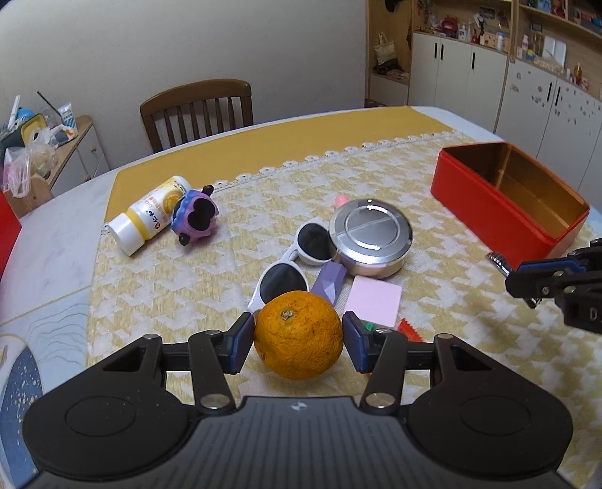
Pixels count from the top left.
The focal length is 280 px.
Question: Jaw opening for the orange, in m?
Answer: Roughly 0.049 m.

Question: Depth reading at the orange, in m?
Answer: The orange sits about 0.137 m away.

